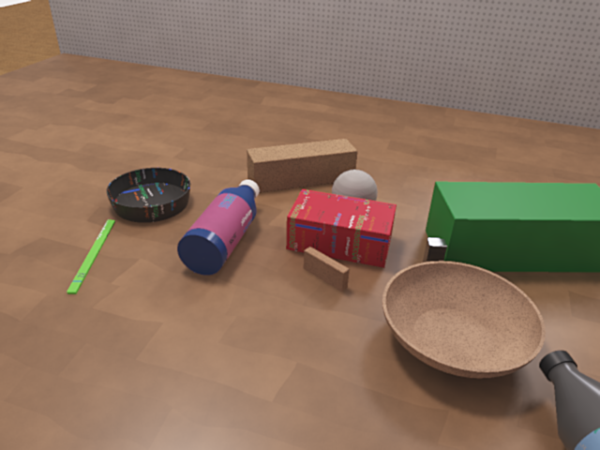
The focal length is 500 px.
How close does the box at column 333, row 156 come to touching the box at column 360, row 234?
0.09 metres
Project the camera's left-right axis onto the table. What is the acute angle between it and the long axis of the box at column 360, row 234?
15 degrees
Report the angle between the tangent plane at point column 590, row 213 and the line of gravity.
90 degrees
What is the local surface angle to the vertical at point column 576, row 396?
41 degrees
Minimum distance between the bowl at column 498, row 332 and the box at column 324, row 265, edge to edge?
0.05 metres
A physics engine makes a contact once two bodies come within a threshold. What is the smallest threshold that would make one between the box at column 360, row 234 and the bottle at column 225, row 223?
0.05 metres
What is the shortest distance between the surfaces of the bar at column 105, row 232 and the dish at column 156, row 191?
0.01 metres
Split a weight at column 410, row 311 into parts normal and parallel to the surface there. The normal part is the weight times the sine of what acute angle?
57 degrees
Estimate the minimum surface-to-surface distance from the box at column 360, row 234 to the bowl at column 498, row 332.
0.05 metres
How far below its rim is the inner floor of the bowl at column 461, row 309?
0.04 metres
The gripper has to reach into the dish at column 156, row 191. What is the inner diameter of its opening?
0.12 metres
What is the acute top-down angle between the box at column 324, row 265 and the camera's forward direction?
48 degrees
